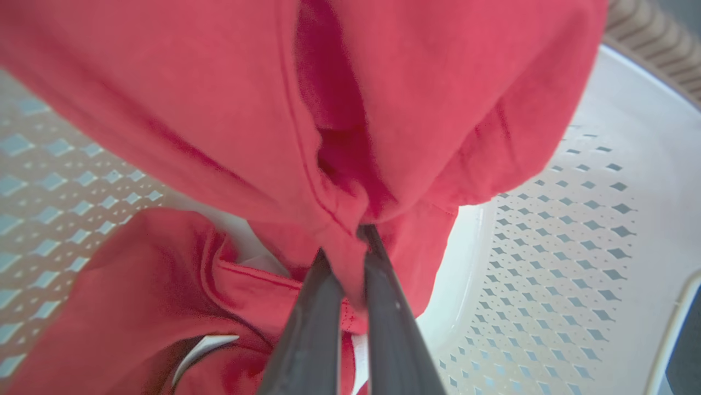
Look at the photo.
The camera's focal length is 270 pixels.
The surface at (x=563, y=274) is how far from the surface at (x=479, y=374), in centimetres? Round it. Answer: Approximately 9 centimetres.
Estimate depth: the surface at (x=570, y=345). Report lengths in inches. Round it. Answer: Approximately 6 inches.
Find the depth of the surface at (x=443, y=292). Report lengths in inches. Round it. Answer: Approximately 9 inches.
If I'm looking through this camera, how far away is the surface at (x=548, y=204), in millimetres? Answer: Approximately 184 millimetres.
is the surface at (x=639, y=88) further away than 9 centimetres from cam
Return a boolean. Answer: True
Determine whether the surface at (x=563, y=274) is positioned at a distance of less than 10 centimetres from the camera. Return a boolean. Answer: False
